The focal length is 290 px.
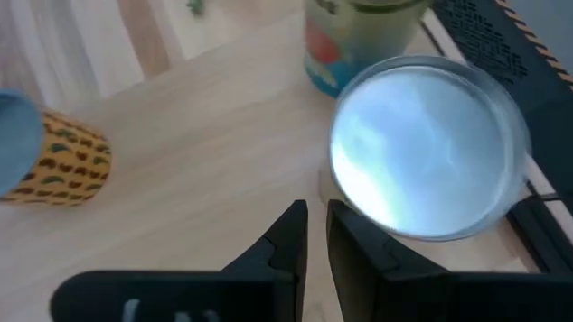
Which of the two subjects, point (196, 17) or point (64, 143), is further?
point (196, 17)

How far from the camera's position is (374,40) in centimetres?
14.3

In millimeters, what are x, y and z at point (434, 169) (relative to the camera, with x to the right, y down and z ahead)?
(54, 3, 107)

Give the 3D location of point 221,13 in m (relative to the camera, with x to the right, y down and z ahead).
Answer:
(-0.064, -0.146, 0.289)

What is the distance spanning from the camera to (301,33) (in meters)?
0.227

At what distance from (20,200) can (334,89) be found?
0.655ft

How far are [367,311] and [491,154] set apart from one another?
0.250 feet

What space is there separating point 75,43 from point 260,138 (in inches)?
9.13

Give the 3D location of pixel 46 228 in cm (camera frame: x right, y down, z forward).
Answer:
(-16.9, 4.8, 20.6)

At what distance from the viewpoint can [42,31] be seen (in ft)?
0.976

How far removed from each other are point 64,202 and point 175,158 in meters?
0.076

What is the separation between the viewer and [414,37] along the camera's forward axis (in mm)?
219

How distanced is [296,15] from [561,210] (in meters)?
0.250

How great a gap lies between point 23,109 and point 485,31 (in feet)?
2.305

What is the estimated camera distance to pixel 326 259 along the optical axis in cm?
18.9

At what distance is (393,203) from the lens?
0.107 meters

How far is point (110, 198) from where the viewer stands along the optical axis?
0.207 meters

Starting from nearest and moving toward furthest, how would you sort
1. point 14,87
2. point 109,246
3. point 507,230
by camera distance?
point 109,246 → point 507,230 → point 14,87

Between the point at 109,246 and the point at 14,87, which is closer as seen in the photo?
the point at 109,246

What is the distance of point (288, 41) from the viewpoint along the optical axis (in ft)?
0.742

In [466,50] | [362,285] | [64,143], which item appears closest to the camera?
[362,285]

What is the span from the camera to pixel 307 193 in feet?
0.651
